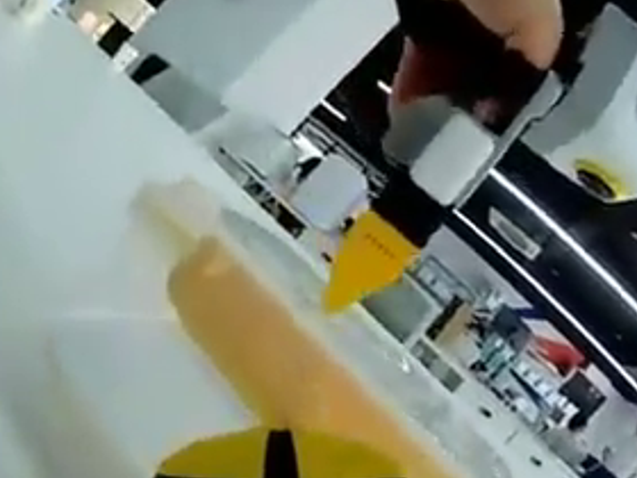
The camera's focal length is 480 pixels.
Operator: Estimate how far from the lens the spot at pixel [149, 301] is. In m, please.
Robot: 0.30
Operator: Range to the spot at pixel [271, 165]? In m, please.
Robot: 2.98
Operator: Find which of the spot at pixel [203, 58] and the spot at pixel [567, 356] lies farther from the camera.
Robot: spot at pixel [567, 356]
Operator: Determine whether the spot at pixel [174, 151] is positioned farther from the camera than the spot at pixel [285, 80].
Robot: no
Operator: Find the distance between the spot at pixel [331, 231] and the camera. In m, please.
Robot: 2.89
